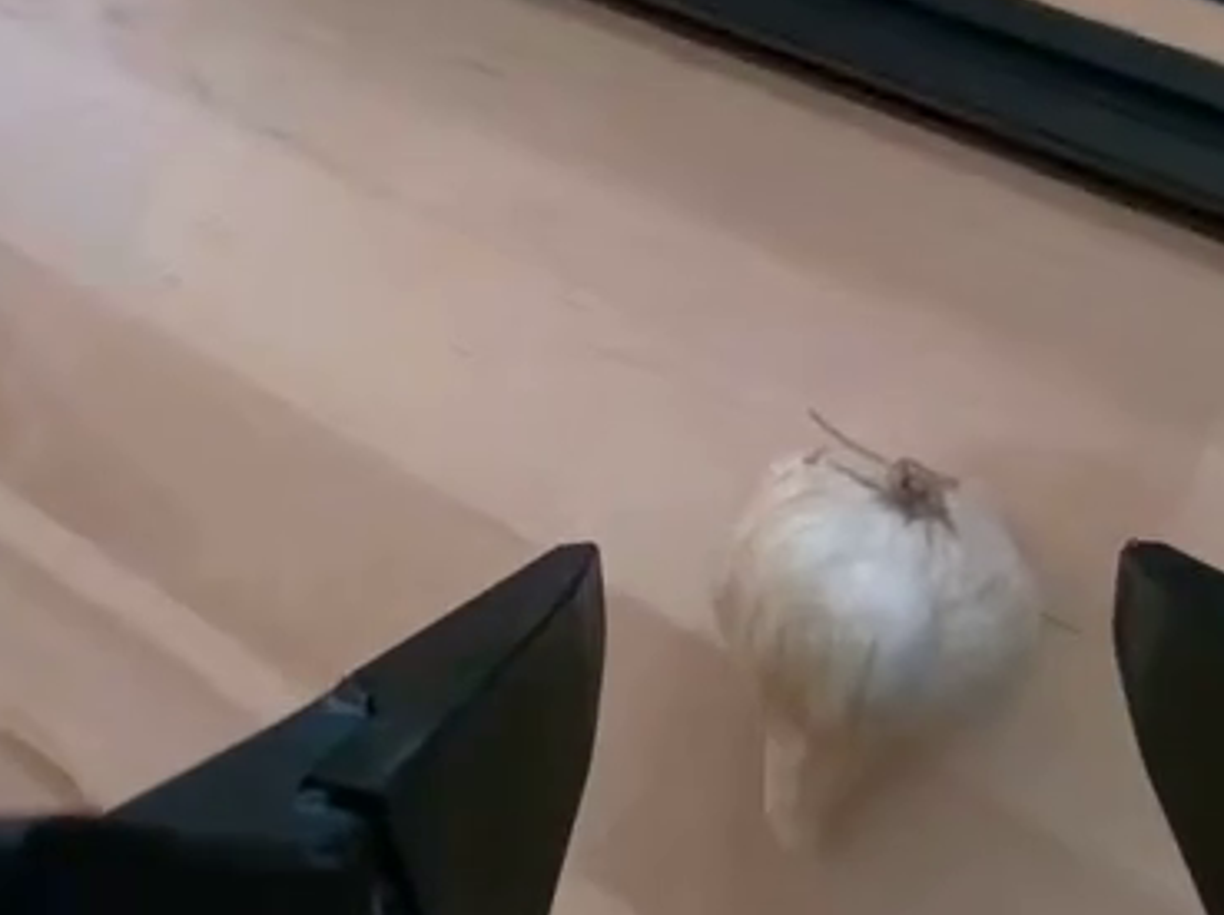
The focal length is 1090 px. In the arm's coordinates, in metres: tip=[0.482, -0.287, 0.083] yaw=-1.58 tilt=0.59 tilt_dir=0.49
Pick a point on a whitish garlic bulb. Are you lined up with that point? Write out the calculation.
Whitish garlic bulb: pixel (874, 621)
Where the gripper would land: (931, 592)
Error right in the image: about -0.008 m
Error up in the image: about -0.003 m
Image right, in the arm's axes = (cos(yaw), sin(yaw)) = (cos(-1.58), sin(-1.58)) = (-0.009, -1.000)
Image up, in the arm's axes = (-sin(yaw), cos(yaw)) = (1.000, -0.009)
Move = error right * image right + error up * image up = -0.008 * (-0.009, -1.000) + (-0.003) * (1.000, -0.009) = (-0.003, 0.008) m
New position = tip + move = (0.482, -0.287) + (-0.003, 0.008) = (0.479, -0.279) m
Length of the move = sqrt((-0.003)^2 + 0.008^2) = 0.009 m
Lined up (within 0.02 m)? 0.009 < 0.02, so yes
